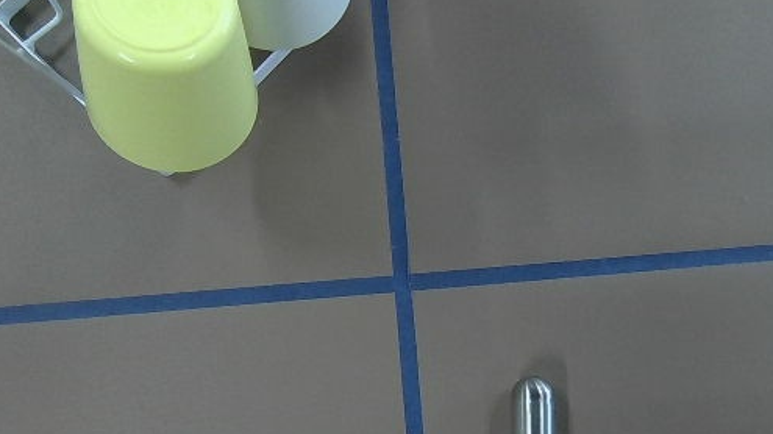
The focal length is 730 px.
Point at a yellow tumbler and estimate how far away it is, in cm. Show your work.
Location: (163, 46)
Opposite edges: (80, 67), (243, 37)
Apparent size = sqrt((243 - 80)^2 + (67 - 37)^2) = 166 px
Actual size ≈ 6.2 cm
Distance from the camera = focal length * actual size / apparent size = 730 * 6.2 / 166 = 27.3 cm
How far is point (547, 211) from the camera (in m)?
0.424
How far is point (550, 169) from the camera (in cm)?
42.5
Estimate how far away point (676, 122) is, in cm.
43.1
